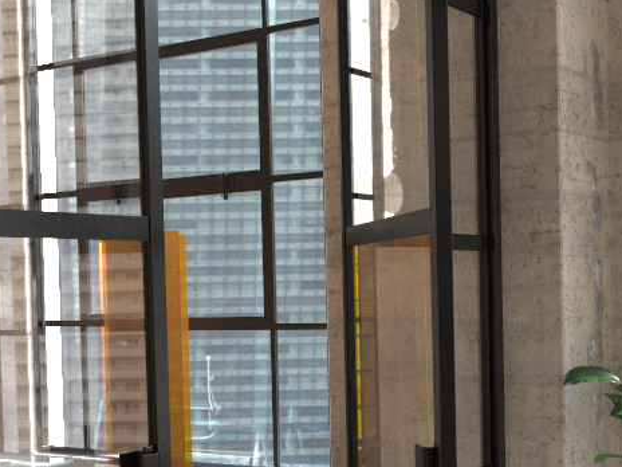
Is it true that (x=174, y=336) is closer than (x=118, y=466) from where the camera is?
No

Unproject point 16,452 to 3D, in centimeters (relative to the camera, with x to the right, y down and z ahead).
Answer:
(-55, 41, 216)

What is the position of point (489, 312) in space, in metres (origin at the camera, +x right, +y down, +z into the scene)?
(0.58, 0.26, 3.91)

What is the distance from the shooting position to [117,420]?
240cm

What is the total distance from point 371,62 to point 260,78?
2226 mm

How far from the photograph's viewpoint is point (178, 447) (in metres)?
4.24

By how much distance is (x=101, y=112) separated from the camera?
7.91 feet

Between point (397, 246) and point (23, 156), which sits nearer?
point (23, 156)

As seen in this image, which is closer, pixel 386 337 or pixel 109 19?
pixel 109 19

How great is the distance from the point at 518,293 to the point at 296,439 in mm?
1456

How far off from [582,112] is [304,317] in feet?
4.97

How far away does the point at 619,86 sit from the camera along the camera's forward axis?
4206 mm

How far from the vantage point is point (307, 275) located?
4966mm

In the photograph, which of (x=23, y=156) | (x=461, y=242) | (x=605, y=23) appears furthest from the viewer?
(x=605, y=23)

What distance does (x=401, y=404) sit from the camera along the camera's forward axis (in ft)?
8.88

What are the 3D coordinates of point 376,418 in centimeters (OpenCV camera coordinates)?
(16, 46, 292)

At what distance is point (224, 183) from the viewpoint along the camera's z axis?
17.0ft

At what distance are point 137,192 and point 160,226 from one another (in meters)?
0.09

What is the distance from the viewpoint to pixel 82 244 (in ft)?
7.68

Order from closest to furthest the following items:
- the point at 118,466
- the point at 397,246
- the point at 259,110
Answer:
the point at 118,466, the point at 397,246, the point at 259,110

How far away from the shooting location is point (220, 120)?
5.23 metres

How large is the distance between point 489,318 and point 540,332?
168 millimetres

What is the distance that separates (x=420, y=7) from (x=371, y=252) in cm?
66
